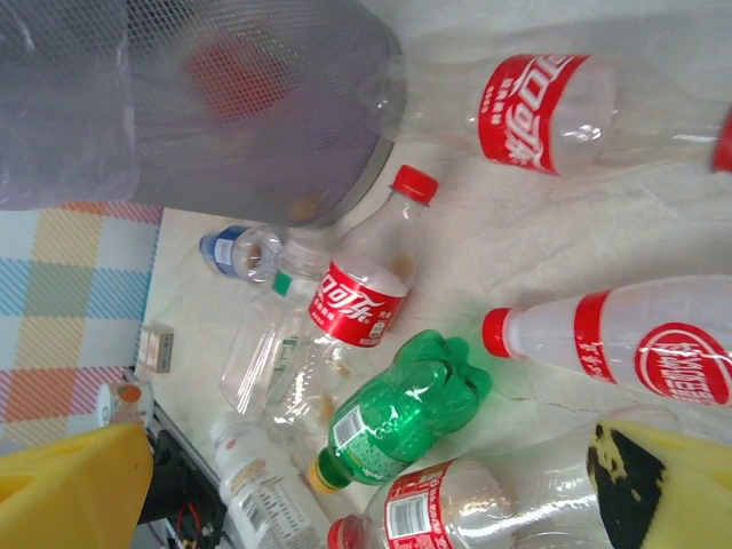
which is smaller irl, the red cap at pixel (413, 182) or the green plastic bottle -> red cap
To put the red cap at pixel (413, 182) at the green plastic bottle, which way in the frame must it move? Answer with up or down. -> down
